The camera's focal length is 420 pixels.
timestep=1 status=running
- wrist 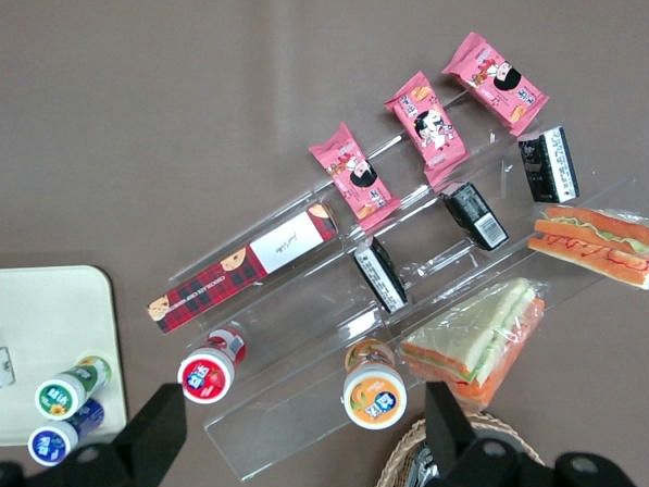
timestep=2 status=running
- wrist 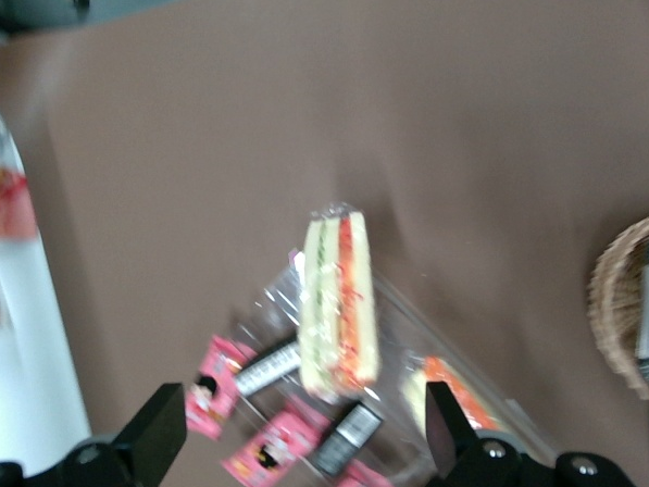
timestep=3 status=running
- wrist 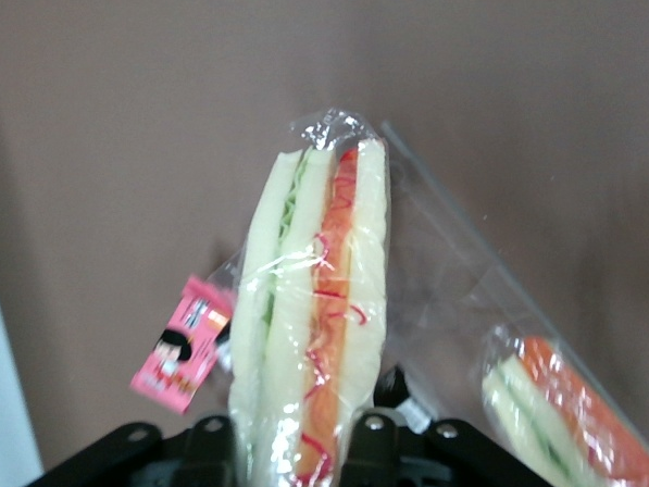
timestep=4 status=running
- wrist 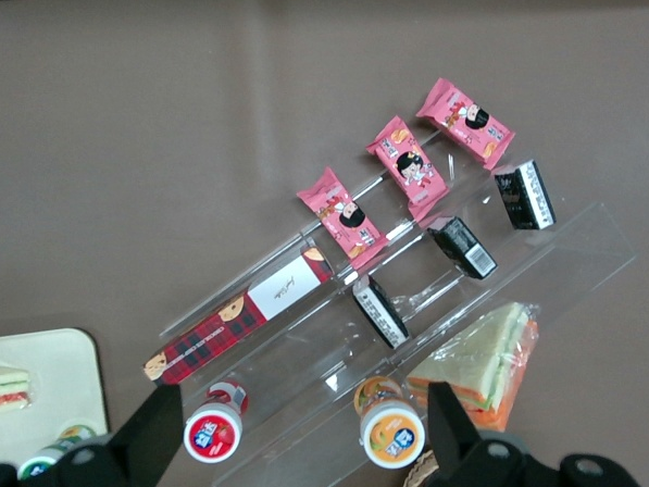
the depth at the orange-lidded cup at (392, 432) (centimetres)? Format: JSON {"estimate_cm": 36.1}
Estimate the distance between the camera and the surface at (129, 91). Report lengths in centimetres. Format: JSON {"estimate_cm": 56.3}
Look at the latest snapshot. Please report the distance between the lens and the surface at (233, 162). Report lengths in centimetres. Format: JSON {"estimate_cm": 57.4}
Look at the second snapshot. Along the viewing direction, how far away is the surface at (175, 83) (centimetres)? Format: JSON {"estimate_cm": 52.9}
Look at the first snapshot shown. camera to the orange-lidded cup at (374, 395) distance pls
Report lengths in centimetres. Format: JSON {"estimate_cm": 36.0}
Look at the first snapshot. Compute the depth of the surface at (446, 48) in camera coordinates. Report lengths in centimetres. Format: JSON {"estimate_cm": 53.8}
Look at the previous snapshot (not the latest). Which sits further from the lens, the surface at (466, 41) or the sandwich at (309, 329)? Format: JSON {"estimate": "surface at (466, 41)"}
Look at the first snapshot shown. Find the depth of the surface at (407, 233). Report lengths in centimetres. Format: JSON {"estimate_cm": 56.8}
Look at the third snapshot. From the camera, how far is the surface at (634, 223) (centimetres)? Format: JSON {"estimate_cm": 35.1}
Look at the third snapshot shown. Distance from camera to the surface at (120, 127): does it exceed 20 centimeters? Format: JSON {"estimate": true}
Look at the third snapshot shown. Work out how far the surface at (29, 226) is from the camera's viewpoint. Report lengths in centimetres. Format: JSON {"estimate_cm": 40.6}
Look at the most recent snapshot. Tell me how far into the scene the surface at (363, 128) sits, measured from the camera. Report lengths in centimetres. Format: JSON {"estimate_cm": 57.9}
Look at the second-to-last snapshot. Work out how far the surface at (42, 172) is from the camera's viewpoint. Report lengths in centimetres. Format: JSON {"estimate_cm": 39.5}
